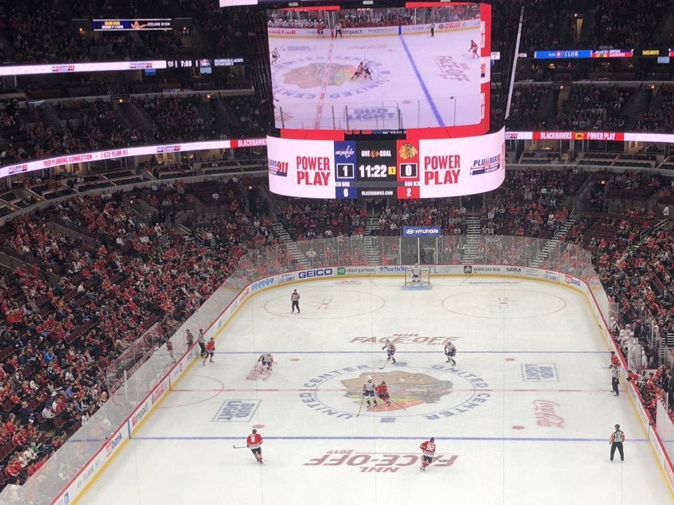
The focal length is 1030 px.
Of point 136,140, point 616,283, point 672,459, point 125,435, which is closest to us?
point 672,459

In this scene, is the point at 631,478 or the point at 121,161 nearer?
the point at 631,478

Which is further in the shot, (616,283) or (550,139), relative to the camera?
(550,139)

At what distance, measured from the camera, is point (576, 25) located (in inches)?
1861

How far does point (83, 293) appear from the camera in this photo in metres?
32.7

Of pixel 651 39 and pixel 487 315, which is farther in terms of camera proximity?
pixel 651 39

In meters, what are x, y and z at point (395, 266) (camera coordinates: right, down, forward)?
(2.44, 0.61, 42.92)

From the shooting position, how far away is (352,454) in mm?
23752

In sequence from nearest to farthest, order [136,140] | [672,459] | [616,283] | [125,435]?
[672,459]
[125,435]
[616,283]
[136,140]

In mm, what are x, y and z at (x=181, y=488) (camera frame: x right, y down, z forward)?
(-3335, 5070, 22114)

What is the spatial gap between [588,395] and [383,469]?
7.39 m

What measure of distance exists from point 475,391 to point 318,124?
8488mm

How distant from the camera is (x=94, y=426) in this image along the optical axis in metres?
22.8

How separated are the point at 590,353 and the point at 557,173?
1791 cm

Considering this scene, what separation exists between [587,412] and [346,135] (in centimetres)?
932

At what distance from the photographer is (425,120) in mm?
25811

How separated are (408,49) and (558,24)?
24230mm

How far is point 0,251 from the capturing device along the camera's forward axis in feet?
112

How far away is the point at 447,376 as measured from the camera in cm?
2958

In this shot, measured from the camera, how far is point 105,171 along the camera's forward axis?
4529 cm

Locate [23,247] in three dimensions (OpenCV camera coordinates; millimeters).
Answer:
(-10470, -148, 35073)

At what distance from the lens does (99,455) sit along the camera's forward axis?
23.0 m

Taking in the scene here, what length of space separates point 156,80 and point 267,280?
12342mm
